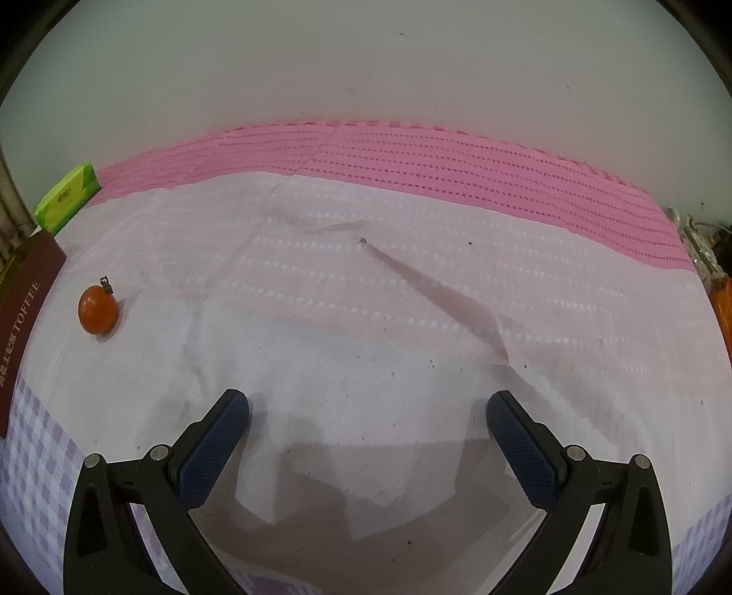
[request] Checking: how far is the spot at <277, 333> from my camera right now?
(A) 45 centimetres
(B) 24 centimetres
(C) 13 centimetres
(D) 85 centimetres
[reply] (C)
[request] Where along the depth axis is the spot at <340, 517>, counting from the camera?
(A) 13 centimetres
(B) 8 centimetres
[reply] (B)
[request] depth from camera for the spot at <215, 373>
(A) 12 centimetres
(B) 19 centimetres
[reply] (A)
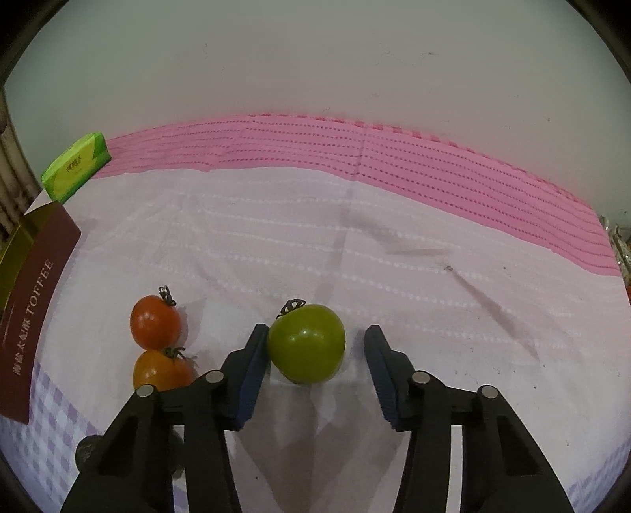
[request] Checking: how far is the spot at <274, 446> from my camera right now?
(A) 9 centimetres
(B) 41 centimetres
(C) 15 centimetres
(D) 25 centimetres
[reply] (A)
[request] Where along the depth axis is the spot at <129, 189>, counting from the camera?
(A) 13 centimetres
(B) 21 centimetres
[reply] (B)
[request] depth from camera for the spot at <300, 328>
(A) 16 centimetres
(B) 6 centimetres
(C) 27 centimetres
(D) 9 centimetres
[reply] (D)
